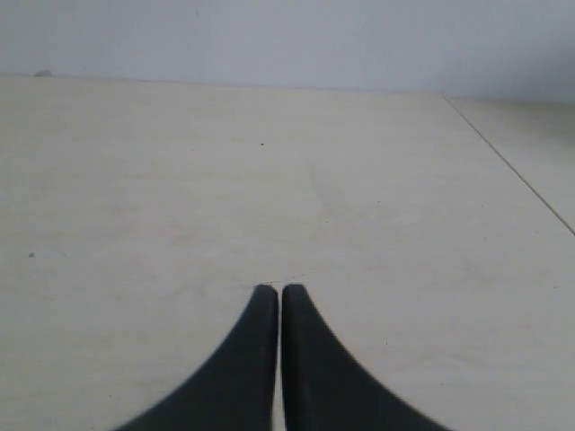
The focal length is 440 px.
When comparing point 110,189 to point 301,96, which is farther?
point 301,96

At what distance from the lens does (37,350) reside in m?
0.249

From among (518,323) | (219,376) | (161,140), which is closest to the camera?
(219,376)

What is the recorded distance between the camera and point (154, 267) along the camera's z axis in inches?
12.21

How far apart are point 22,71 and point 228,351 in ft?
1.911

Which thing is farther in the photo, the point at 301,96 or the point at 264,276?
the point at 301,96

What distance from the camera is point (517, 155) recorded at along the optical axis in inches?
20.20

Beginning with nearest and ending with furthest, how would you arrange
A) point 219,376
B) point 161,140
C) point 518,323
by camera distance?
point 219,376 → point 518,323 → point 161,140

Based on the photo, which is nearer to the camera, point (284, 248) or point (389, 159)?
point (284, 248)

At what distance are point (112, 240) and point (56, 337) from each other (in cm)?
8.6

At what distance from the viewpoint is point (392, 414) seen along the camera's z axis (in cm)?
6.2

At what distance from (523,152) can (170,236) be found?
1.368 ft

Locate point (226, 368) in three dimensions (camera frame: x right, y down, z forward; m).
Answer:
(-0.010, 0.029, 0.076)

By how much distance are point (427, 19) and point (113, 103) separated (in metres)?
0.390

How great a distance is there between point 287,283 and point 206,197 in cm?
11.9

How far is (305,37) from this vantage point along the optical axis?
54.9cm

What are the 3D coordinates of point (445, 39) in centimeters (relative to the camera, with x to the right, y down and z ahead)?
(20.3, -20.2, 57.1)

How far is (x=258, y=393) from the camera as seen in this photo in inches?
2.68

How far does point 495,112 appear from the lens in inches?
24.36

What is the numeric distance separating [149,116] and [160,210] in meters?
0.175

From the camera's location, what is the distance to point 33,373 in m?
0.238

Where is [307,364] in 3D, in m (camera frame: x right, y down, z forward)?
(0.004, 0.029, 0.078)

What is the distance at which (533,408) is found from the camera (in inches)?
9.91
